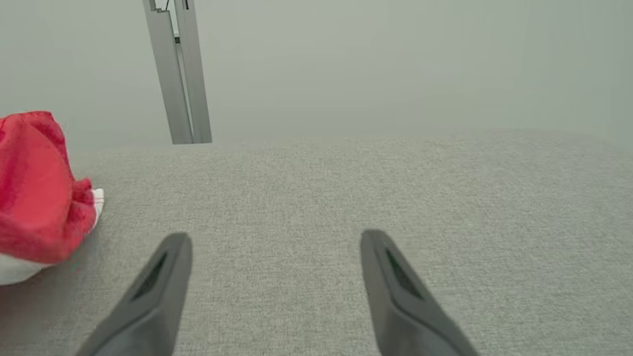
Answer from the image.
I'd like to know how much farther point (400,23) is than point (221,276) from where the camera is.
45.5 centimeters
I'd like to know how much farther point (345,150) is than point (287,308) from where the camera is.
20.4 centimeters
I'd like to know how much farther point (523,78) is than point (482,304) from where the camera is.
52.1 centimeters
